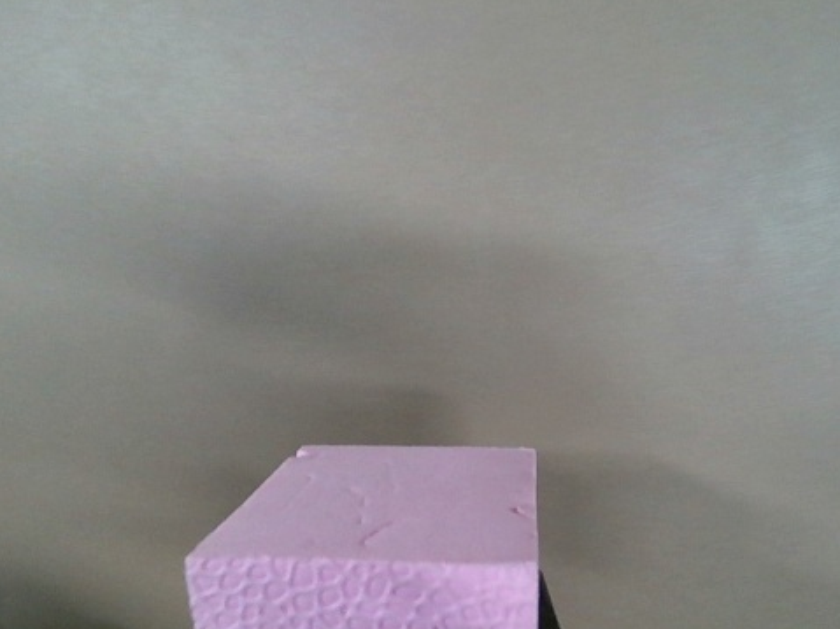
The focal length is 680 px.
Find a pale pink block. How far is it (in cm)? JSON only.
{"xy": [374, 570], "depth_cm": 10.9}
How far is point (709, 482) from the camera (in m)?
0.22
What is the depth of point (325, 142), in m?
0.23
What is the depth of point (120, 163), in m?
0.25
